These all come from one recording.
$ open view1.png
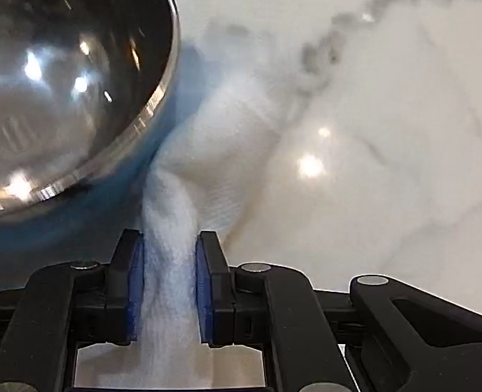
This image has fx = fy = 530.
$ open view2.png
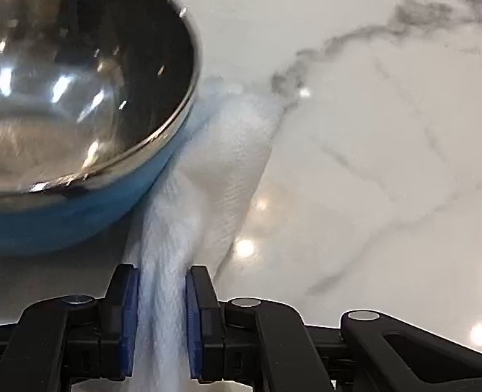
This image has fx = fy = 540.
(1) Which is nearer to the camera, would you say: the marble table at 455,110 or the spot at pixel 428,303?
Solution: The spot at pixel 428,303.
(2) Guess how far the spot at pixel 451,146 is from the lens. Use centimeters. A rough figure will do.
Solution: 28 cm.
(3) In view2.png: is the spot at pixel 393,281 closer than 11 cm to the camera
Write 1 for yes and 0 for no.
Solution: 0
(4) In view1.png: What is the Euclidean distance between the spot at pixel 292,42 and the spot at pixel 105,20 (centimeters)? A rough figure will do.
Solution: 10 cm.
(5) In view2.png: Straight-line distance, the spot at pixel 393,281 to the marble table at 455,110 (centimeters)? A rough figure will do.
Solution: 13 cm.
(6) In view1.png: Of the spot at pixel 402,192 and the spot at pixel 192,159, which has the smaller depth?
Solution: The spot at pixel 192,159.
